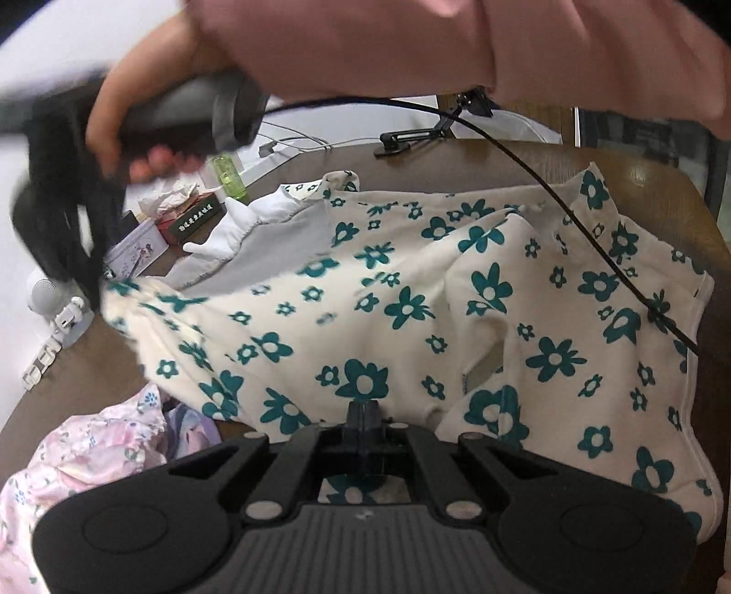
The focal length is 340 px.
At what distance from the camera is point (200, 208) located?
1.663ft

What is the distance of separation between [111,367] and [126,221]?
28.3 centimetres

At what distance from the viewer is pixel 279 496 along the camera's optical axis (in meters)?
0.065

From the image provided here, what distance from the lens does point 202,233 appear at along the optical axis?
0.487 meters

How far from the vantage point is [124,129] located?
129 millimetres

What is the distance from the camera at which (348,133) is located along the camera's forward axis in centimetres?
83.2

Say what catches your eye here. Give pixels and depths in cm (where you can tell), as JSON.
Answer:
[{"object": "pink sleeve", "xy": [350, 50]}, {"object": "white-grey garment", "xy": [256, 238]}, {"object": "black cable", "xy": [569, 212]}, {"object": "green bottle", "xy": [227, 176], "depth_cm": 53.3}, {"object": "brown table", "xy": [480, 169], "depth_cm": 36.8}, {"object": "pink floral garment", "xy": [92, 448], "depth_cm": 15.2}]

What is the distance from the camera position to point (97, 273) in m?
0.209

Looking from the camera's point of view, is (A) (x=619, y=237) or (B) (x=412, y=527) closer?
(B) (x=412, y=527)

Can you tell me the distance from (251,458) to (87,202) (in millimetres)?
222

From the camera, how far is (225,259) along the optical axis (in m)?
0.364

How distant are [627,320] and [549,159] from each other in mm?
300

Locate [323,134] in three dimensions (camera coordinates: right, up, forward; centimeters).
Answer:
(-11.1, 51.0, 76.1)

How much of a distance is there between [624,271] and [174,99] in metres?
0.293

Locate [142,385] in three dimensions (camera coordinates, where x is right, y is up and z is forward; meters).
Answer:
(-0.200, -0.043, 0.261)

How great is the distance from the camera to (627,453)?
121mm

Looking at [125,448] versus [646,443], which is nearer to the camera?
[646,443]

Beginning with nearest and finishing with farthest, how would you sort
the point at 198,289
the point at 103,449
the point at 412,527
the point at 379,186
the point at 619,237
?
the point at 412,527 < the point at 103,449 < the point at 619,237 < the point at 198,289 < the point at 379,186
